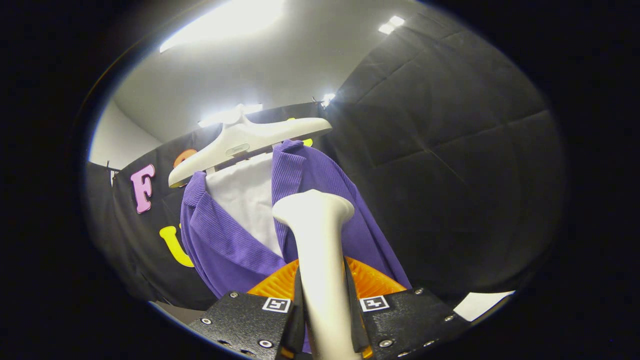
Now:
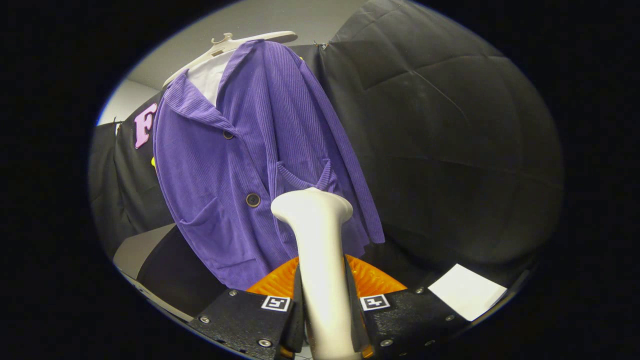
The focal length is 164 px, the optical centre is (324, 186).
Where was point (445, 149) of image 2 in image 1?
[455, 221]
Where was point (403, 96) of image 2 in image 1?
[415, 174]
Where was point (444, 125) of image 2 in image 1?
[454, 201]
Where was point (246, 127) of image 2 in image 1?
hidden
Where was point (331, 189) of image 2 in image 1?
hidden
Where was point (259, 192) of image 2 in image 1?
hidden
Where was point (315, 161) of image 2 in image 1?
hidden
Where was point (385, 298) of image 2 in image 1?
on the gripper
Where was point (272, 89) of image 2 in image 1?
hidden
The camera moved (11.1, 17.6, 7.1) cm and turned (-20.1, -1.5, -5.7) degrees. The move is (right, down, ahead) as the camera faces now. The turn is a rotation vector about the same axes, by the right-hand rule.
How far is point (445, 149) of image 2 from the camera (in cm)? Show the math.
Same point in image 1: (455, 221)
Lens distortion: too large to triangulate
Depth ≈ 42.0 cm
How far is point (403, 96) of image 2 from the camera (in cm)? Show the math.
Same point in image 1: (415, 174)
Lens distortion: too large to triangulate
Depth ≈ 48.6 cm
